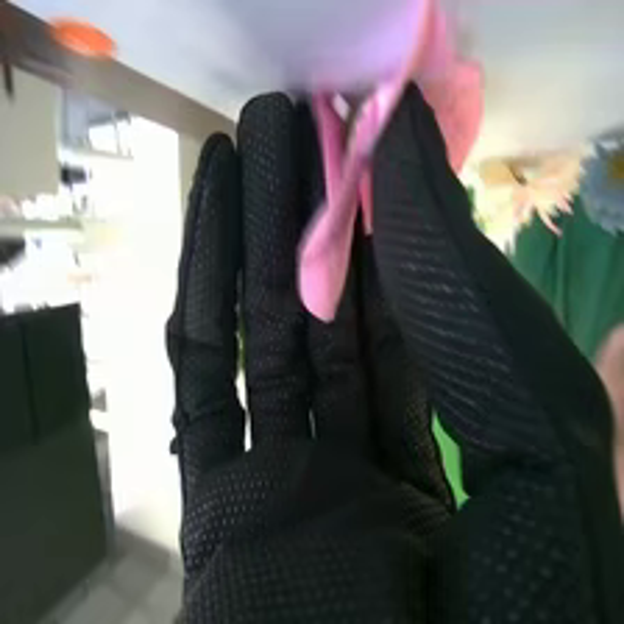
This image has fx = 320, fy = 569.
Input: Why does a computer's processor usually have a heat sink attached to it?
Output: A heat sink draws heat away from the processor so that it doesn't overheat.
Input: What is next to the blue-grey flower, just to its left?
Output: A peach flower
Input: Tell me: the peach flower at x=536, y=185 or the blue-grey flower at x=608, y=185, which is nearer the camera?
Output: the blue-grey flower
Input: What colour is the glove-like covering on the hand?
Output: The covering on the hand is black.
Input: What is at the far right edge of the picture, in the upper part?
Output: A blue-grey flower
